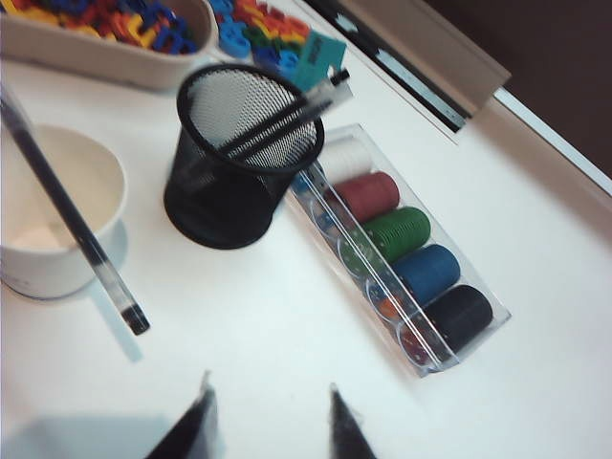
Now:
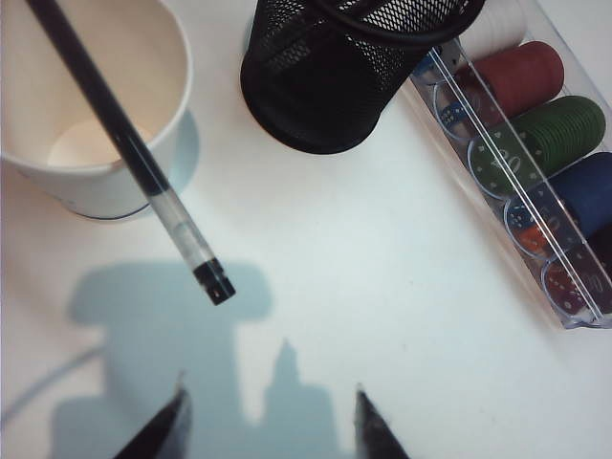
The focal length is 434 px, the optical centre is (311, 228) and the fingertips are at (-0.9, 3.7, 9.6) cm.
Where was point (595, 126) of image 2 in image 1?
[422, 226]
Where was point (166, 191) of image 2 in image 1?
[105, 262]
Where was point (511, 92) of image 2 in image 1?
[360, 205]
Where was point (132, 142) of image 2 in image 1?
[83, 230]
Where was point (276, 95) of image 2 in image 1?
[191, 208]
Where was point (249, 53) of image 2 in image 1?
[170, 180]
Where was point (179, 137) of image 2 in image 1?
[112, 238]
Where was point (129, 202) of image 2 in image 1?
[70, 282]
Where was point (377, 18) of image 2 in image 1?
[255, 159]
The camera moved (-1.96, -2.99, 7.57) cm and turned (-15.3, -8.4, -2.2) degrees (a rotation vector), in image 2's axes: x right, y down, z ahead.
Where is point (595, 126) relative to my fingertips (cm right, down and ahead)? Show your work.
Match in image 1: (422, 226)
Lens distortion: small
Corrected for the turn = (422, 226) rotated by (15.3, 8.4, 2.2) degrees = (501, 110)
Parallax in x = 501 - 595 = -94 px
Pixels from centre = 501 - 311 = 190 px
Depth = (focal length * move right - pixels from centre * move ahead) / parallax = (434 * (-1.96) - 190 * 7.57) / (-94) = (-850.64 - 1438.3) / (-94) = -2288.94 / (-94) = 24.4 cm
Right of the camera = (x - centre x) * depth / focal length = (595 - 311) * 24.4 / 434 = 16.0 cm
Down from the camera = (y - centre y) * depth / focal length = (126 - 228) * 24.4 / 434 = -5.7 cm
From the fingertips = (right, down, depth) - fingertips = (16.0, -5.7, 24.4) - (-0.9, 3.7, 9.6) = (16.9, -9.4, 14.8) cm
Between the fingers? no
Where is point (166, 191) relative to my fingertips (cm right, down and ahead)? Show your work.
Match in image 1: (105, 262)
Lens distortion: small
Corrected for the turn = (105, 262) rotated by (15.3, 8.4, 2.2) degrees = (177, 140)
Parallax in y = 140 - 191 = -51 px
Pixels from centre = 140 - 228 = -88 px
Depth = (focal length * move down - pixels from centre * move ahead) / parallax = (434 * (-2.99) - (-88) * 7.57) / (-51) = (-1297.66 - (-666.16)) / (-51) = -631.5 / (-51) = 12.4 cm
Right of the camera = (x - centre x) * depth / focal length = (166 - 311) * 12.4 / 434 = -4.1 cm
Down from the camera = (y - centre y) * depth / focal length = (191 - 228) * 12.4 / 434 = -1.1 cm
From the fingertips = (right, down, depth) - fingertips = (-4.1, -1.1, 12.4) - (-0.9, 3.7, 9.6) = (-3.2, -4.8, 2.8) cm
Between the fingers? no
